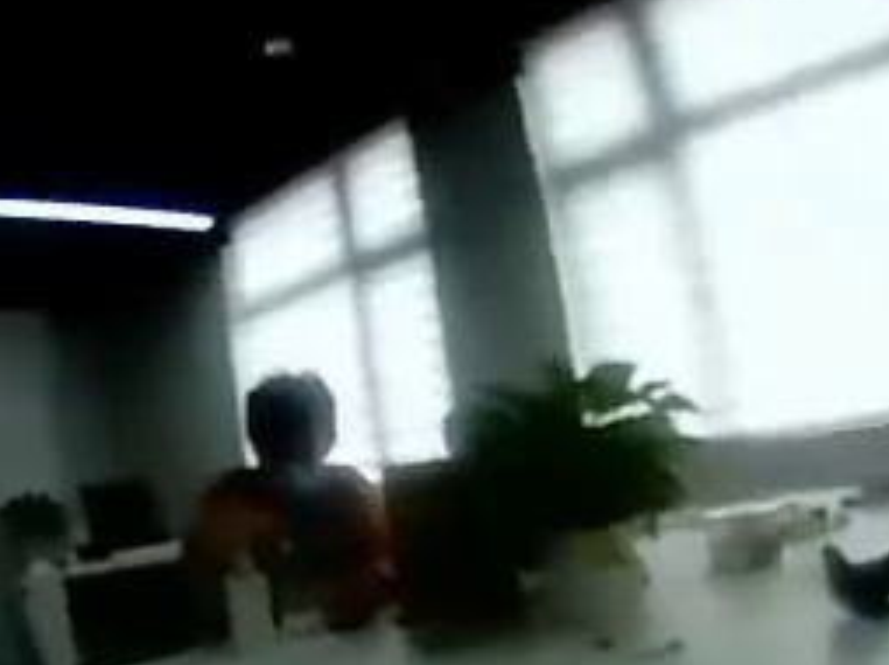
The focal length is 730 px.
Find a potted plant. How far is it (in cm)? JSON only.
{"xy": [575, 456], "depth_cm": 97.6}
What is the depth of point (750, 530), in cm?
107.6
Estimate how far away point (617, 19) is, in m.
2.594
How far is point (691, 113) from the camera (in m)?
2.418
